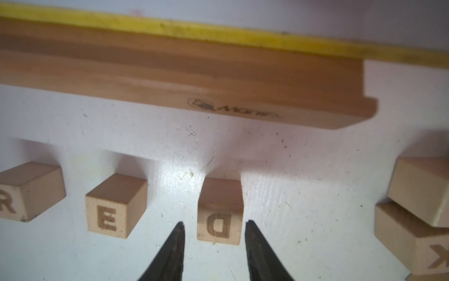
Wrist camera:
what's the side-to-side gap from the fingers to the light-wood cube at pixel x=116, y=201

left by 2.8 inches

